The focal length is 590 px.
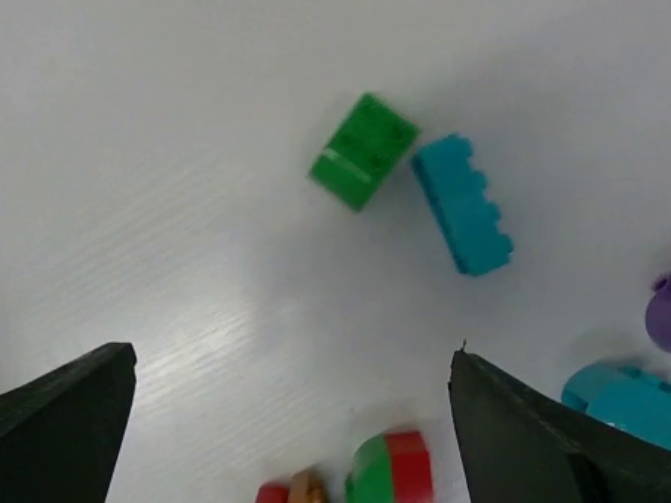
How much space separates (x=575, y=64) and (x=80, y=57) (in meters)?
0.25

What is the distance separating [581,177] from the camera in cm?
29.7

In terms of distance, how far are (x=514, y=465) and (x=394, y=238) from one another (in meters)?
0.20

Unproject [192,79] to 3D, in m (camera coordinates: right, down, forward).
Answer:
(-0.072, -0.086, 0.297)

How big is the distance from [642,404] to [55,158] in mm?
310

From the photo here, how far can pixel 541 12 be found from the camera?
0.968 feet

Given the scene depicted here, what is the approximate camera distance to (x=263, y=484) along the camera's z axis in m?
0.30

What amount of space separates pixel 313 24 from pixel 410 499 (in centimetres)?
23.5

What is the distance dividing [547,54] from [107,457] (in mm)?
269

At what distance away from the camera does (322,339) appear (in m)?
0.30

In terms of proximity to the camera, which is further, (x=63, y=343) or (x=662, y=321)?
(x=63, y=343)

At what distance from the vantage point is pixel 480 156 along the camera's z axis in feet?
0.97

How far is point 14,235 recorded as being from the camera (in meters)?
0.30

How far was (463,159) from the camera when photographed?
26.6cm

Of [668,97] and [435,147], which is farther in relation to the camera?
[668,97]

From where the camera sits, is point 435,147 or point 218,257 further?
point 218,257

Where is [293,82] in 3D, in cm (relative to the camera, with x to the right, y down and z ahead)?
(-2.1, -8.4, 29.7)

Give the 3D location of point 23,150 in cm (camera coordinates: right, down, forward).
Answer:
(-16.2, -5.2, 29.9)

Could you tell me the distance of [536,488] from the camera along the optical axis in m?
0.09

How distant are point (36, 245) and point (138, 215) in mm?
58

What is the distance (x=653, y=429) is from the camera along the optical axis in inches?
10.50
